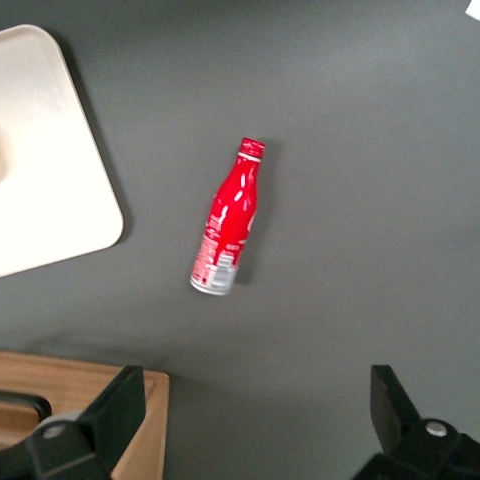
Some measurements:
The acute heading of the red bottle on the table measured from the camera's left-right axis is 73 degrees.
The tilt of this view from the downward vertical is 13 degrees.
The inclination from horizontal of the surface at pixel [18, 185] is 1 degree.
